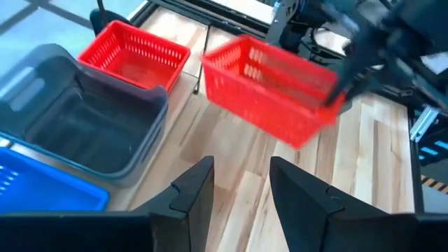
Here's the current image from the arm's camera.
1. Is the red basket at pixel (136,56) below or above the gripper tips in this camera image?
The red basket at pixel (136,56) appears above the gripper tips in the camera image.
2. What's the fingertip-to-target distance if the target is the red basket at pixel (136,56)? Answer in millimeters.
I'd put it at 441 mm.
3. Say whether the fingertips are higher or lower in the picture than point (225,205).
The fingertips are higher in the picture.
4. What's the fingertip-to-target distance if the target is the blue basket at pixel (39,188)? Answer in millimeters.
I'd put it at 355 mm.
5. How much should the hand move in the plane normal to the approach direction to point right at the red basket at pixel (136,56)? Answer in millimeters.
To center the red basket at pixel (136,56) on the tool axis, the gripper moves 197 mm left and 36 mm up.
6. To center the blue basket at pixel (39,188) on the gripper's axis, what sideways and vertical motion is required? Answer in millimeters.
It's 278 mm left and 136 mm down in the gripper's frame.
